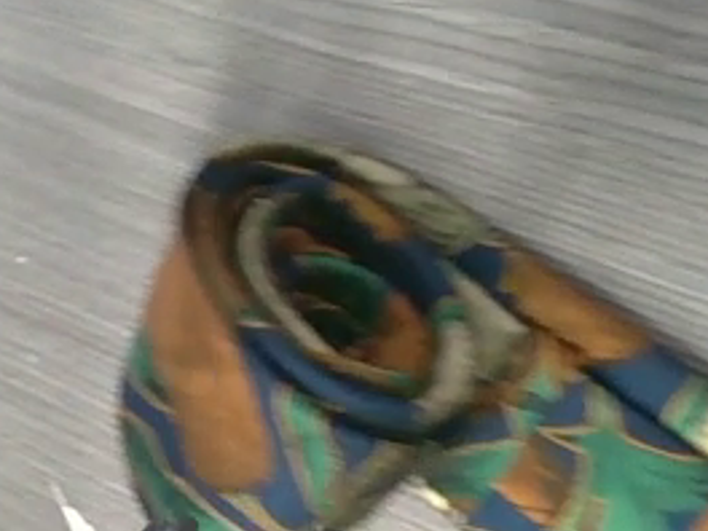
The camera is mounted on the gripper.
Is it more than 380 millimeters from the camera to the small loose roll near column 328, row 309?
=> Nope
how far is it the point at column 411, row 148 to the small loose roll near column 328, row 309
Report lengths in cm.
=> 4.3 centimeters
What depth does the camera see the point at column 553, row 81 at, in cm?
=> 23.0 centimeters
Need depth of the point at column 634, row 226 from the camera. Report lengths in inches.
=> 9.1 inches
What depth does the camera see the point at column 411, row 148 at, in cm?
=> 24.9 centimeters
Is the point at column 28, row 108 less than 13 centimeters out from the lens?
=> Nope
